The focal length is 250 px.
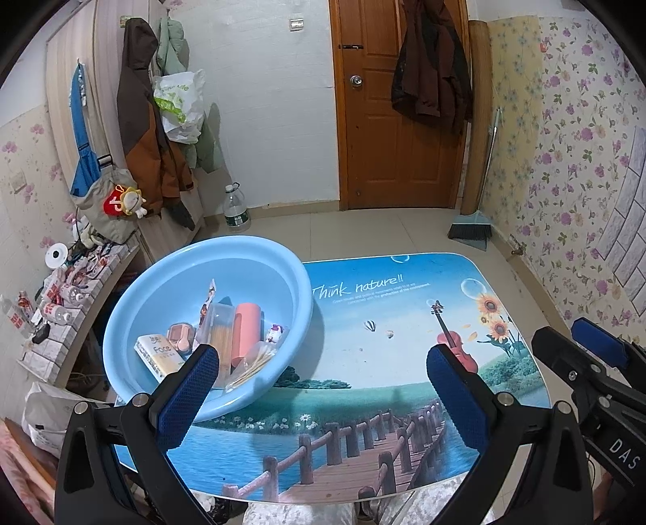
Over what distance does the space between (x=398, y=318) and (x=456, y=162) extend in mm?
1642

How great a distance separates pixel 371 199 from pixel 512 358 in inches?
61.10

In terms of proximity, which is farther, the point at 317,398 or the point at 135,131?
the point at 135,131

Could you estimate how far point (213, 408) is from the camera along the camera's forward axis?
15.1 centimetres

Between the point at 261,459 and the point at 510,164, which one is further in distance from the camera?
the point at 510,164

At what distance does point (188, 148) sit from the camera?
98.3 centimetres

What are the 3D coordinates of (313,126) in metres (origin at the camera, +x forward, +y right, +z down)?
(1.318, -0.050, -0.900)

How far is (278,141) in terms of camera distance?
1.373 metres

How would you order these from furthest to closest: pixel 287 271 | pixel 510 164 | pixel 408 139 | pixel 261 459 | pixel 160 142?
pixel 408 139
pixel 510 164
pixel 160 142
pixel 287 271
pixel 261 459

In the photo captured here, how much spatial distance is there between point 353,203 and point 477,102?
44.76 inches

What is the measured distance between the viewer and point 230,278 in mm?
341

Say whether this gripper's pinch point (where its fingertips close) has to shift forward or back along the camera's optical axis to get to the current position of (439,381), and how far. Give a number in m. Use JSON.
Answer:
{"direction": "back", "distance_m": 0.037}

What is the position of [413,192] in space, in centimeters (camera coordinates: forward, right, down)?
(161.5, 64.9, -58.6)

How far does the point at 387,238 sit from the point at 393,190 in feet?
1.385

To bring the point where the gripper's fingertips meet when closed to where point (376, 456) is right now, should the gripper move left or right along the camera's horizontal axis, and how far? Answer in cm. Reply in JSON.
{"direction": "right", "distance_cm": 5.3}

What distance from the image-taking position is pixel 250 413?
0.235 meters

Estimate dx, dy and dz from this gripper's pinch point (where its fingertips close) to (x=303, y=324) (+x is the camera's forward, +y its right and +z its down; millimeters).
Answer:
(79, -16, 8)

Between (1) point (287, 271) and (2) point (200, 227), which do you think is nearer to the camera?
(1) point (287, 271)

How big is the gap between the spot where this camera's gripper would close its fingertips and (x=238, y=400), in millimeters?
87

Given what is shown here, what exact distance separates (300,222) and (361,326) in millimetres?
1385

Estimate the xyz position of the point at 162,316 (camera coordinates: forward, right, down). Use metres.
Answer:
(0.297, -0.226, 0.060)

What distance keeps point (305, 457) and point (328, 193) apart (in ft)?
5.293

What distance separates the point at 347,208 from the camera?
67.12 inches

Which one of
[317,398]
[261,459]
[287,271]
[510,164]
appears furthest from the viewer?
[510,164]

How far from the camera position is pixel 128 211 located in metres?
0.727

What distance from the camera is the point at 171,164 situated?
858 mm

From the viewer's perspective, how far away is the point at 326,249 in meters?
1.390
